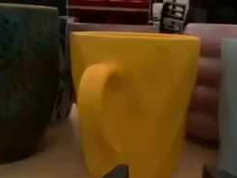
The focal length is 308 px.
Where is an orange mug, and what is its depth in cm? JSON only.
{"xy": [133, 101], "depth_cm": 18.9}
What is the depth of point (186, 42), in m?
0.19
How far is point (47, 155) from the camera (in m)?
0.25
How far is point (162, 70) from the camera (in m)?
0.19
